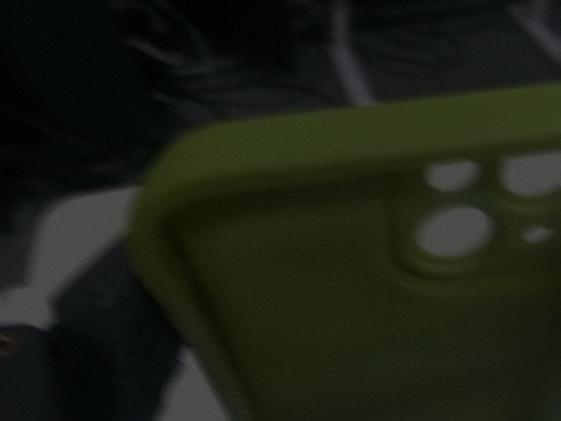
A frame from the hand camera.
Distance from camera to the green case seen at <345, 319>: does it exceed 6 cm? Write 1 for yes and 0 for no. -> 1
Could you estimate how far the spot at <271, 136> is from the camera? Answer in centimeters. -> 6.5 cm from the camera.
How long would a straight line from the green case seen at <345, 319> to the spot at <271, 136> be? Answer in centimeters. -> Best guess: 3.9 cm.
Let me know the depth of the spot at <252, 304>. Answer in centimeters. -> Estimated at 8.4 cm.
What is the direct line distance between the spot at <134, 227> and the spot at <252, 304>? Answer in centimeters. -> My estimate is 2.7 cm.
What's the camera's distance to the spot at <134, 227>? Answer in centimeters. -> It's 6.6 cm away.
